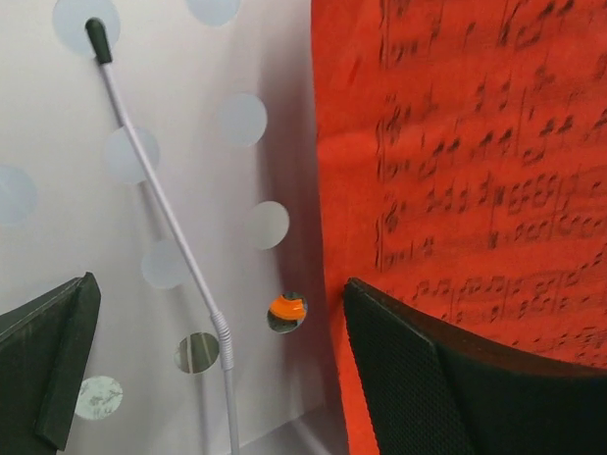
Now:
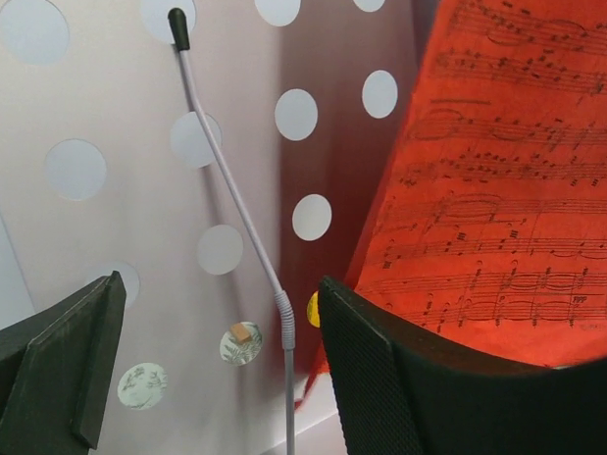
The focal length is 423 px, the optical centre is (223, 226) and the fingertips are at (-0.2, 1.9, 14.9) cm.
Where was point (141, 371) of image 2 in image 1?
[87, 386]
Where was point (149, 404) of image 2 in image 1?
[100, 415]
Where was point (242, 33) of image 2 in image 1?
[174, 40]
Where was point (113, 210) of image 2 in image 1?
[46, 231]
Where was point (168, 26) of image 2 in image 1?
[87, 39]
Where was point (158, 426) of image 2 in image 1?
[113, 434]
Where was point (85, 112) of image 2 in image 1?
[5, 136]
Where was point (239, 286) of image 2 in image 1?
[188, 300]
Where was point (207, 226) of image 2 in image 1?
[149, 241]
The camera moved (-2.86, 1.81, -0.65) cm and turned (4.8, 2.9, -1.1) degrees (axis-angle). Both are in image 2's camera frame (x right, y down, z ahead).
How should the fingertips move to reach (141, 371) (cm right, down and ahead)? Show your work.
In image 1: (87, 386)
Lens distortion: small
With the camera's turn undone = (87, 386) rotated by (-4.8, -2.9, 1.1) degrees = (54, 428)
Disparity in x = 54 - 141 = -87 px
Pixels from centre = 54 - 223 = -169 px
Depth = (focal length * move right - pixels from centre * move ahead) / disparity = (423 * (-2.86) - (-169) * (-0.65)) / (-87) = (-1209.78 - 109.85) / (-87) = -1319.63 / (-87) = 15.2 cm
Right of the camera = (x - centre x) * depth / focal length = (141 - 223) * 15.2 / 423 = -2.9 cm
Down from the camera = (y - centre y) * depth / focal length = (371 - 226) * 15.2 / 423 = 5.2 cm
Offset = (right, down, depth) - fingertips = (-2.9, 5.2, 15.2) - (-0.2, 1.9, 14.9) = (-2.7, 3.3, 0.3) cm
Would the fingertips close on that exact spot? no
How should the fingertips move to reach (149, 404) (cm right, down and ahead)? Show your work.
In image 1: (100, 415)
Lens distortion: small
With the camera's turn undone = (100, 415) rotated by (-4.8, -2.9, 1.1) degrees = (66, 460)
Disparity in x = 66 - 149 = -83 px
Pixels from centre = 66 - 223 = -157 px
Depth = (focal length * move right - pixels from centre * move ahead) / disparity = (423 * (-2.86) - (-157) * (-0.65)) / (-83) = (-1209.78 - 102.05) / (-83) = -1311.83 / (-83) = 15.8 cm
Right of the camera = (x - centre x) * depth / focal length = (149 - 223) * 15.8 / 423 = -2.8 cm
Down from the camera = (y - centre y) * depth / focal length = (404 - 226) * 15.8 / 423 = 6.6 cm
Offset = (right, down, depth) - fingertips = (-2.8, 6.6, 15.8) - (-0.2, 1.9, 14.9) = (-2.6, 4.7, 0.9) cm
Would the fingertips close on that exact spot? no
